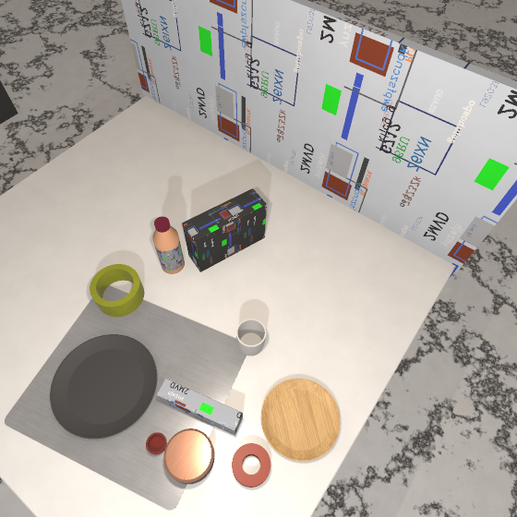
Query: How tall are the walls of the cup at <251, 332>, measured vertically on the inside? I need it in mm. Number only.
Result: 56
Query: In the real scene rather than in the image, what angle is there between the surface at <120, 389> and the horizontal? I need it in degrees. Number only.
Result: 0
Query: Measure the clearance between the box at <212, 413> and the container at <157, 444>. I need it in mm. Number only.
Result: 50
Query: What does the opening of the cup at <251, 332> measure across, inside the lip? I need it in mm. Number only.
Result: 52
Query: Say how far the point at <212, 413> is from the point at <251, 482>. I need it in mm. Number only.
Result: 130
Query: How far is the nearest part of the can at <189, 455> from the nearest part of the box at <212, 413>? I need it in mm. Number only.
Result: 21
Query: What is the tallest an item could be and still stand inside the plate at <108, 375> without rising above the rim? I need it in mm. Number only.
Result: 12
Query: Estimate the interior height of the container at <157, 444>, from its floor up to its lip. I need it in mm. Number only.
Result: 11
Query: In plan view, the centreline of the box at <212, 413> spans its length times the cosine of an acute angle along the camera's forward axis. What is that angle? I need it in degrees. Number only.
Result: 69
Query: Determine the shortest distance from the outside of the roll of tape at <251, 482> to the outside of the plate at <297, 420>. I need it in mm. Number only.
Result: 13
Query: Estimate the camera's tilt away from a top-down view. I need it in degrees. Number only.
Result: 33
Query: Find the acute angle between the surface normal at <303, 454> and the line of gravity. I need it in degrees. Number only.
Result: 25
